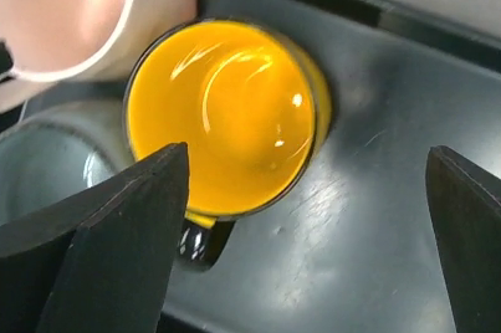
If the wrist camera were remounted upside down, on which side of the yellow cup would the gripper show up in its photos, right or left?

left

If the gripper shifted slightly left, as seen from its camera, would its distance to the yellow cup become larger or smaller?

smaller

